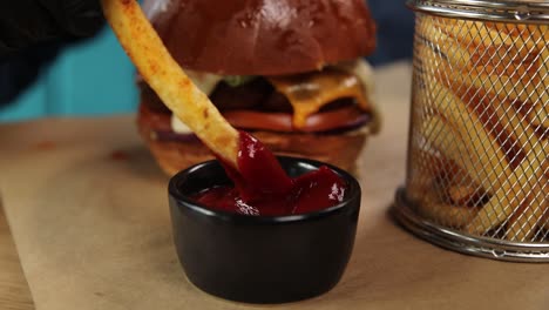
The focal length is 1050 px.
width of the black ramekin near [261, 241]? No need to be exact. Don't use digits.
seven centimetres
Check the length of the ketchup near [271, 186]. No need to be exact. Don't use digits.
six centimetres
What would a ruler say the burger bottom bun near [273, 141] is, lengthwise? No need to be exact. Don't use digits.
ten centimetres
